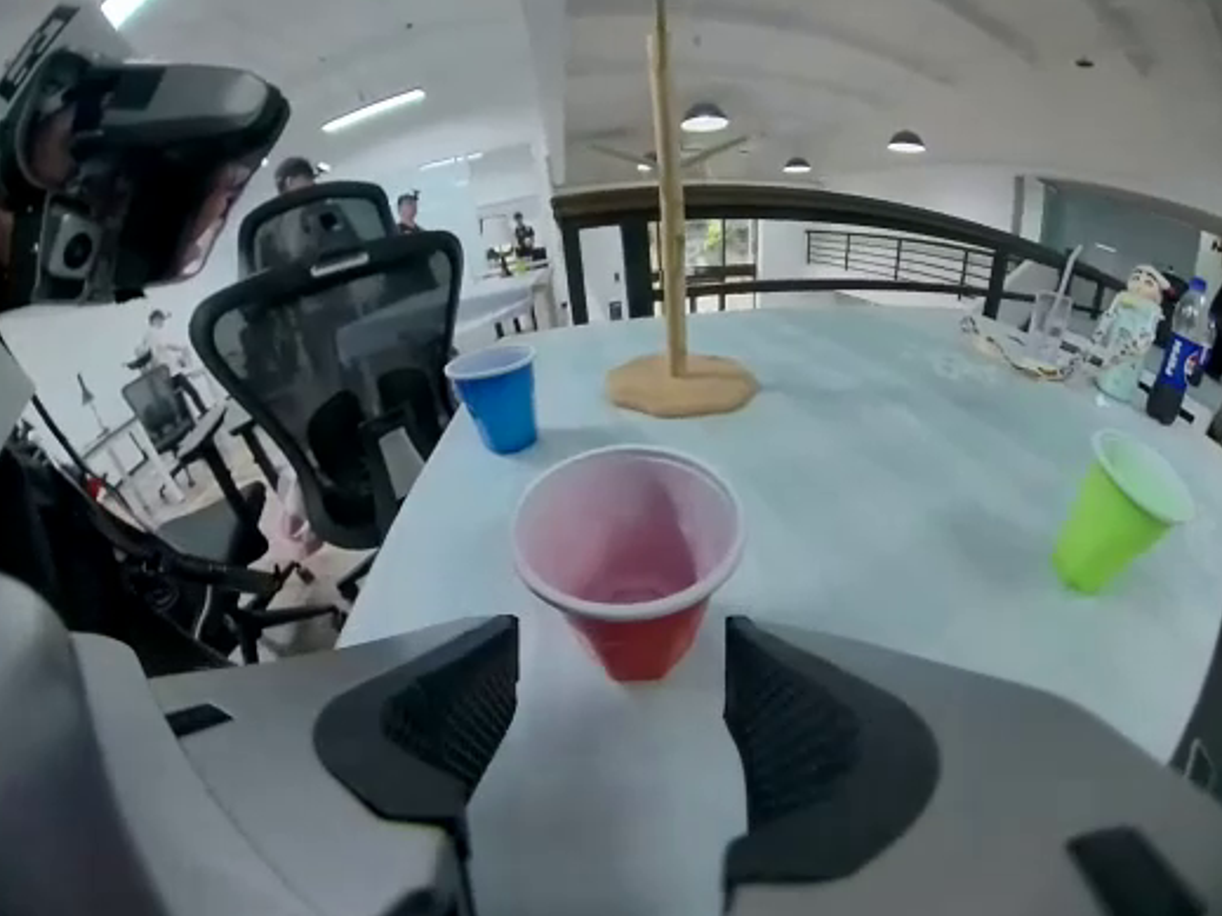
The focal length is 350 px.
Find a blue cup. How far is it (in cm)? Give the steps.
Location: (493, 380)
Edge pixels: (463, 400), (534, 398)
Span in the image = sqrt((534 - 463)**2 + (400 - 398)**2) = 71 px
True span ~ 5.7 cm
Depth = focal length * true span / span in the image = 350 * 5.7 / 71 = 28.1 cm
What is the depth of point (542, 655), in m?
0.150
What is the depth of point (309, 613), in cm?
86.9
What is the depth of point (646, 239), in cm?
75.6
